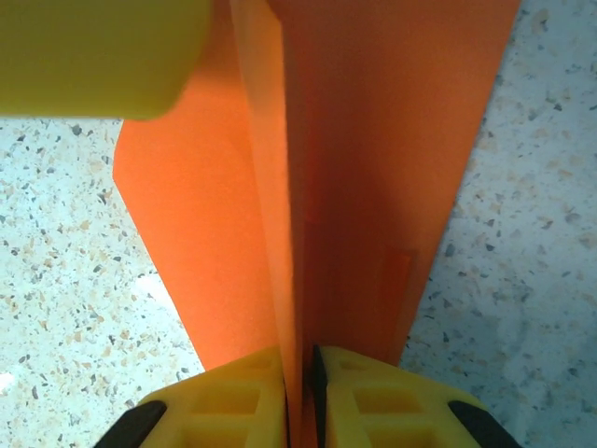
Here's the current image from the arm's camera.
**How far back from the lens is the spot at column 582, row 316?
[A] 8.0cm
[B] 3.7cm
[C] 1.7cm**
A

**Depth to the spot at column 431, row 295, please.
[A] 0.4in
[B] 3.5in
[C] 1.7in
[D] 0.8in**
B

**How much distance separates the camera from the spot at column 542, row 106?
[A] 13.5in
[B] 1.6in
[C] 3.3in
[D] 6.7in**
C

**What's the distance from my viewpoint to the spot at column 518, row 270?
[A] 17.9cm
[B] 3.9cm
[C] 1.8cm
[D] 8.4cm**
D

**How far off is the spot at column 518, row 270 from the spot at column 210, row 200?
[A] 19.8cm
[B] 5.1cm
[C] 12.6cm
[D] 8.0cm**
D

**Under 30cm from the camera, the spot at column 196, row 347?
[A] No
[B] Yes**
B

